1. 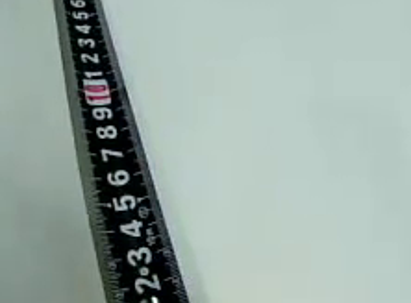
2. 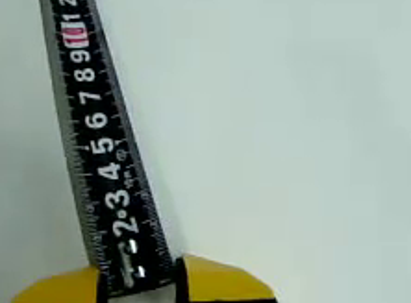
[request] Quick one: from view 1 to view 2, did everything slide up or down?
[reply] Up
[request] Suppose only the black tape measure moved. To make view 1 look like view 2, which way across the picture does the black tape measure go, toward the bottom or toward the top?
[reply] Toward the top
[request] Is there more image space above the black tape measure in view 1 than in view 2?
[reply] Yes
